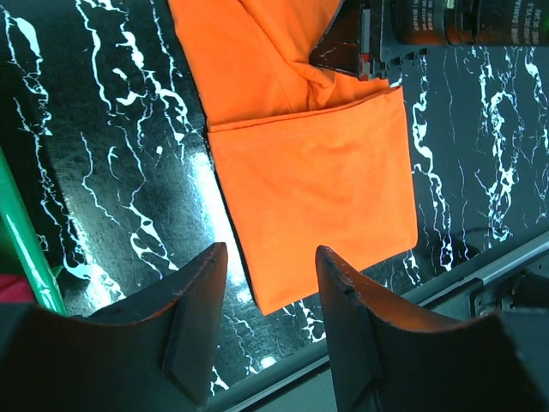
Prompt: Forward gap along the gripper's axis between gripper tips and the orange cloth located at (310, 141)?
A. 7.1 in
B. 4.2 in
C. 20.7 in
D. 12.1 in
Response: A

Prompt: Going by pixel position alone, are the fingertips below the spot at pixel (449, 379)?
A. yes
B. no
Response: B

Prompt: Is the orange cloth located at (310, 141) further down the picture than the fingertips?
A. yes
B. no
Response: B

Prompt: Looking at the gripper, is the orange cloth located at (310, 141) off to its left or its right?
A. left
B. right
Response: B

